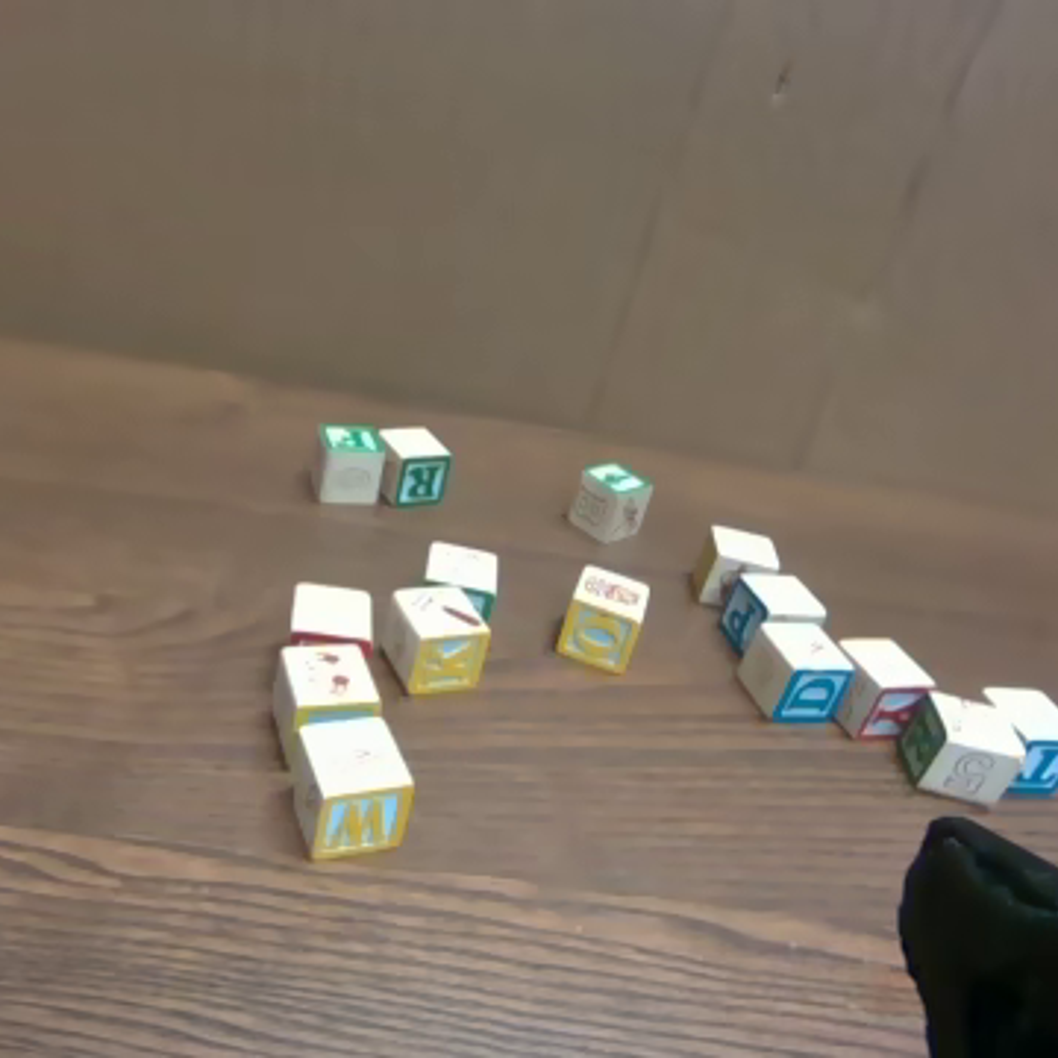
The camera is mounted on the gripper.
If the pale wooden cube at (354,789) and the blue-lettered cube at (1053,739) swapped places, which one would move leftward in the picture, the pale wooden cube at (354,789) or the blue-lettered cube at (1053,739)? -> the blue-lettered cube
If a vertical line swept across the image from right to left, which would it hit last: the pale wooden cube at (354,789) or the blue-lettered cube at (1053,739)? -> the pale wooden cube
